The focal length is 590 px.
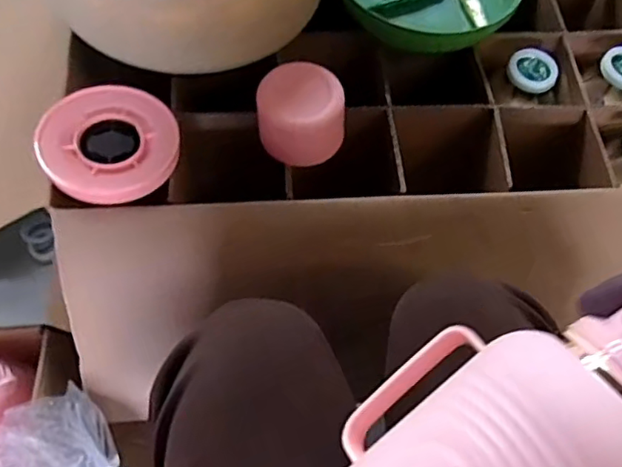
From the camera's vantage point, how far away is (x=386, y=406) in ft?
1.168

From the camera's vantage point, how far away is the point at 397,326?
48.8 cm

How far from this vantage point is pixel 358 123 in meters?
0.642

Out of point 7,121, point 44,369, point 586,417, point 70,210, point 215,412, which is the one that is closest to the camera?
point 586,417

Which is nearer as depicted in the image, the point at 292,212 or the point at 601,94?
the point at 292,212

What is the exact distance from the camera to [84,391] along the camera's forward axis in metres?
0.614

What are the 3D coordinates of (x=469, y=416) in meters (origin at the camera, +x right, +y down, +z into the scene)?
(0.076, 0.088, 0.270)

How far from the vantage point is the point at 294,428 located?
0.452m

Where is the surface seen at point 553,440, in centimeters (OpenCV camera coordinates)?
(10.7, 9.1, 24.4)

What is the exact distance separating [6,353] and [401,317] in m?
0.424

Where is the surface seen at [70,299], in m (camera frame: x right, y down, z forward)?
(-0.229, 0.066, 0.584)

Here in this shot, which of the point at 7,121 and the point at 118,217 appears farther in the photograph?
the point at 7,121

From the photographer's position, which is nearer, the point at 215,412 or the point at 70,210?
the point at 215,412

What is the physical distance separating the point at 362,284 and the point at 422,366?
0.814 ft

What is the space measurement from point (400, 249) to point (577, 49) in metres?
0.351

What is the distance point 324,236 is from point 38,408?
0.334 metres

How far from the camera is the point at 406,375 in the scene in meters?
0.356

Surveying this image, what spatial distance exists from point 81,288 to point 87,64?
0.242 metres

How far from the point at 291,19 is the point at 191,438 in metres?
0.430

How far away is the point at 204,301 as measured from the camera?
60.6 cm

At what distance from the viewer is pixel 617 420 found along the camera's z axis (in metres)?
0.242

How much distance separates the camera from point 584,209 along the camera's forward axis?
57.3 centimetres

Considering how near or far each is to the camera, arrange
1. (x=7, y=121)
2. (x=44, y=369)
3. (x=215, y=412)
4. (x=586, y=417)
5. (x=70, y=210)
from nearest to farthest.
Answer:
(x=586, y=417) < (x=215, y=412) < (x=70, y=210) < (x=44, y=369) < (x=7, y=121)
